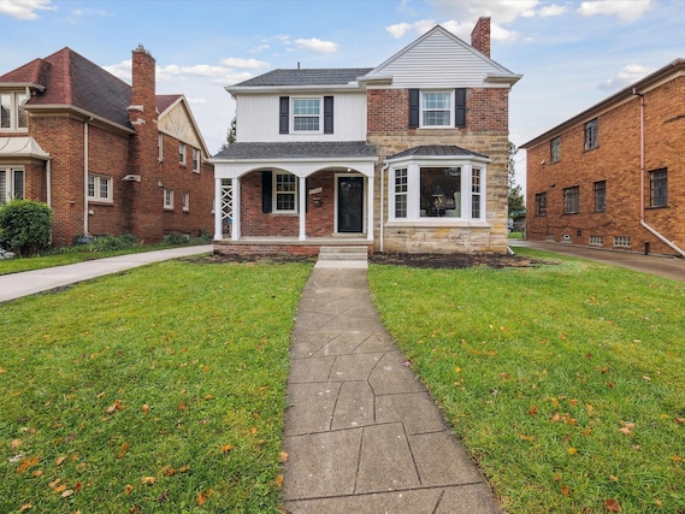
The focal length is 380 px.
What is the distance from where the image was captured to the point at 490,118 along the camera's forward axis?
12981 millimetres

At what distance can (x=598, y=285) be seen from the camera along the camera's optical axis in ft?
23.8

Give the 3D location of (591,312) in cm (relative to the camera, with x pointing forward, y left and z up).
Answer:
(554, -371, -82)

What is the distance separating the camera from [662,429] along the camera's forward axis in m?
2.69

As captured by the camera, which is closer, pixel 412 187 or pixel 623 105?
pixel 412 187

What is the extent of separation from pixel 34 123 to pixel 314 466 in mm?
17850

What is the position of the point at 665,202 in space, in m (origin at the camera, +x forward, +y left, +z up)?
(13.30, -11.60, 1.95)

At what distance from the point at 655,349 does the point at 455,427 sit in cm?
297

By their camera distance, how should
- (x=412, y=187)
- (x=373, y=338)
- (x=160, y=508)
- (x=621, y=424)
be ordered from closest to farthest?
(x=160, y=508) < (x=621, y=424) < (x=373, y=338) < (x=412, y=187)

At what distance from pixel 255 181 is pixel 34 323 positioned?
9.92 m

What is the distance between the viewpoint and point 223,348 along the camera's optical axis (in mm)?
4223

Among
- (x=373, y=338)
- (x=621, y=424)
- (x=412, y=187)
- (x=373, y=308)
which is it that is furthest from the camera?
(x=412, y=187)

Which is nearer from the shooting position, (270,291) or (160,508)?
(160,508)

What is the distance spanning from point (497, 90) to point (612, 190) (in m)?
7.67

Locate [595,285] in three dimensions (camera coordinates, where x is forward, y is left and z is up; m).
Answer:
(7.24, -4.91, -0.56)

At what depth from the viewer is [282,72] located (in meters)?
15.5

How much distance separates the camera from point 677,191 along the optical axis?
12.6 meters

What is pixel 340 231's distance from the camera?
1432cm

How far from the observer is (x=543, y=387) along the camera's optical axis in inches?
130

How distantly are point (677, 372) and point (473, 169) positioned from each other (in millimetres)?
9882

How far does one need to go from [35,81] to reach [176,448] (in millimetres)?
17943

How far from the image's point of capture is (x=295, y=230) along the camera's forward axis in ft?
47.1

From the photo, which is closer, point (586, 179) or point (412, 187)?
point (412, 187)
